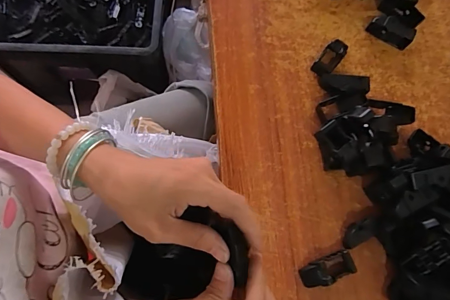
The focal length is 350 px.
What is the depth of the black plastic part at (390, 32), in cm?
39.7
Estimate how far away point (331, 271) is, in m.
0.319
